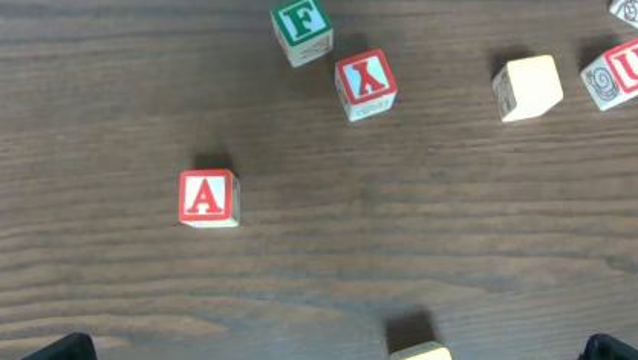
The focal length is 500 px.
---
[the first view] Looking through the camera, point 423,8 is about 34.8 cm away.
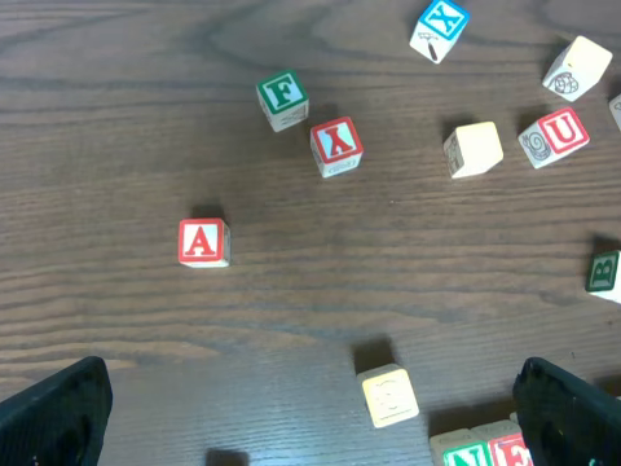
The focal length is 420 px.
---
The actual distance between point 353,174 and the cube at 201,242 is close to 12.9 cm.
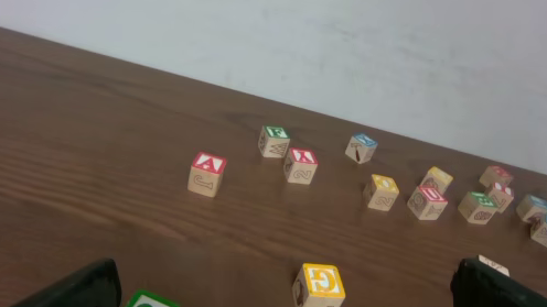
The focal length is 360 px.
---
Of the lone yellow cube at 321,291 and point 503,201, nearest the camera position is the lone yellow cube at 321,291.
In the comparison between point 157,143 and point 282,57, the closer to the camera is point 157,143.
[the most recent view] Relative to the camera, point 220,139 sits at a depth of 47.4 cm.
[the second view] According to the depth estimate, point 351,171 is 33.2 cm from the camera.
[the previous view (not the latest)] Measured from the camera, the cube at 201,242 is 28.7 cm away.
